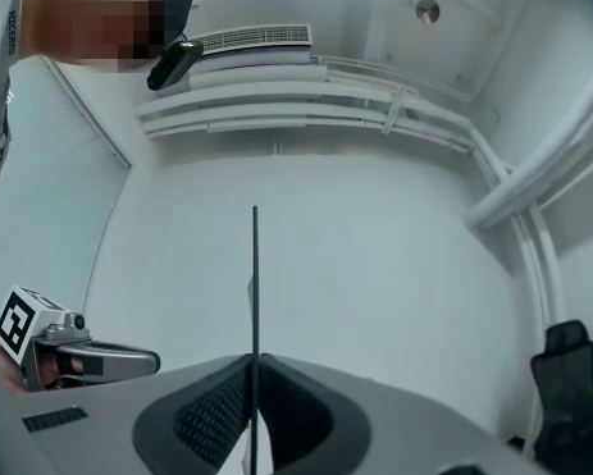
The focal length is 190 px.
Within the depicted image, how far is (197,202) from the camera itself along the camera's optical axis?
126.9 cm

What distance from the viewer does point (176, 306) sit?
0.94 m

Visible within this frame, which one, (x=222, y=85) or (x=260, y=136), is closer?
(x=222, y=85)

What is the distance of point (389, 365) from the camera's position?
3.143 ft

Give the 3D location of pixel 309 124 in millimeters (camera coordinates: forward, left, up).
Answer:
(1671, -142, 1013)

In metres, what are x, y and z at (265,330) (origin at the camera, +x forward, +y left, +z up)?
(0.961, 0.154, -0.506)

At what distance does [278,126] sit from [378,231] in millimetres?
1014

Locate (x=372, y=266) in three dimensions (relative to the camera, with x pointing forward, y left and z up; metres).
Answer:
(1.185, -0.470, -0.174)

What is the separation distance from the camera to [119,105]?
85.5cm

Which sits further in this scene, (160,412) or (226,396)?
(226,396)

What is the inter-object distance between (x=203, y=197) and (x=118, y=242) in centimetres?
68.0

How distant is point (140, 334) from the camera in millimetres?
827

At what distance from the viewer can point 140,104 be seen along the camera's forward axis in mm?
1048

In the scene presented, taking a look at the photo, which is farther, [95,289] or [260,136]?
[260,136]

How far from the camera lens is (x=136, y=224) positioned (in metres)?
1.14

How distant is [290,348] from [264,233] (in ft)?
2.30

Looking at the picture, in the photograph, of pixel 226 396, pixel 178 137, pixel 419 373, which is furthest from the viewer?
pixel 178 137

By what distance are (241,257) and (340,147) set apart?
119.0 centimetres

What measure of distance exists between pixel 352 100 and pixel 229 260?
4.792 feet

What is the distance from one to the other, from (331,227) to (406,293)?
2.079ft

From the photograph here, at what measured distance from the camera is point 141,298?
3.025ft

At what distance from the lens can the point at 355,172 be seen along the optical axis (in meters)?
1.47

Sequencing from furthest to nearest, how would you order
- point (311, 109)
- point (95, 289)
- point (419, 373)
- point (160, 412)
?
1. point (311, 109)
2. point (419, 373)
3. point (95, 289)
4. point (160, 412)
